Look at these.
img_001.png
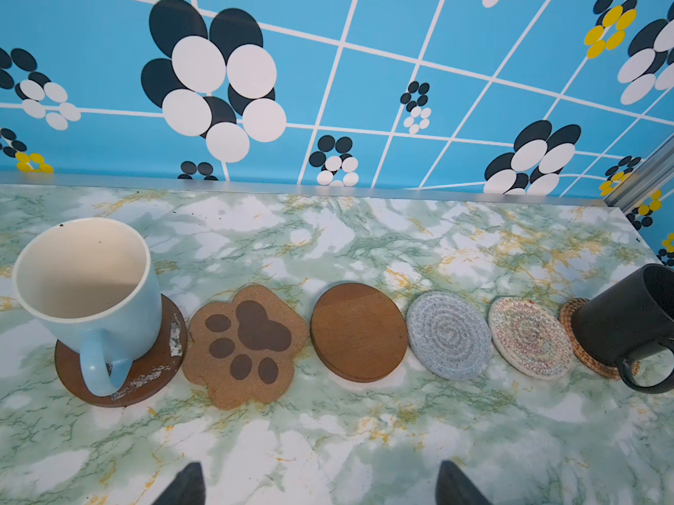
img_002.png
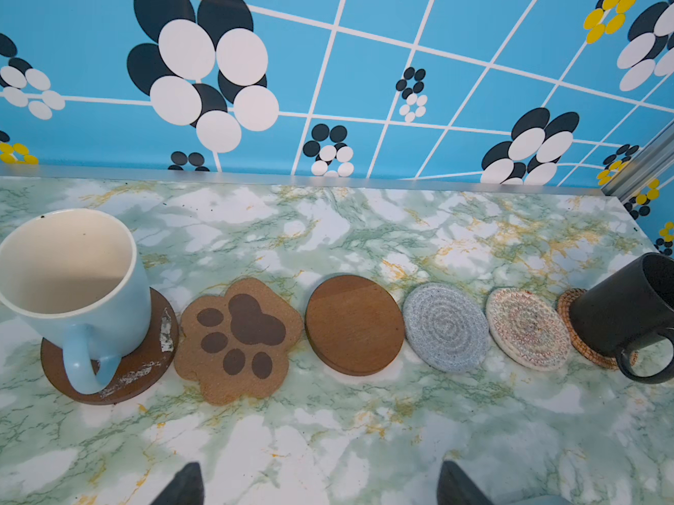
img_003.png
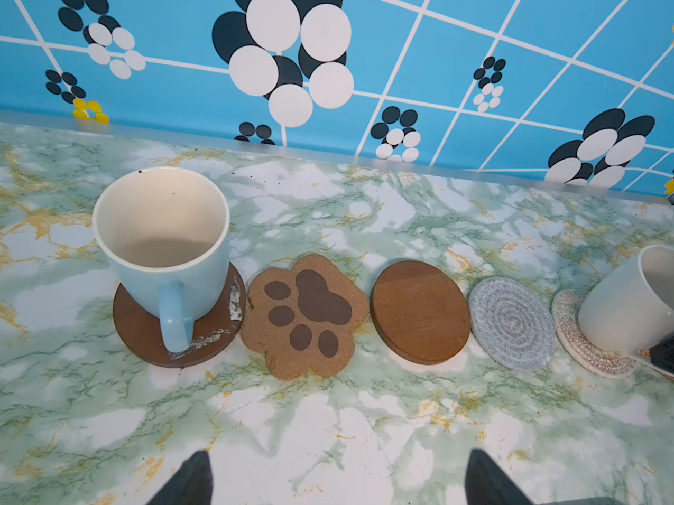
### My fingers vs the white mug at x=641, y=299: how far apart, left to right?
29.3 cm right

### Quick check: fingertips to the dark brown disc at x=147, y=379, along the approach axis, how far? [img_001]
18.4 cm

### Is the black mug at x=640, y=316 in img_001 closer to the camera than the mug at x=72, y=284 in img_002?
no

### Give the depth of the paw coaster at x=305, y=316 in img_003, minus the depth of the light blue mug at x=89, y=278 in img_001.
6.2 cm

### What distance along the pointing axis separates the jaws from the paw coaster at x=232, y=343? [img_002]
22.0 cm

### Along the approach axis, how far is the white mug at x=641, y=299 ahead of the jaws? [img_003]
22.5 cm

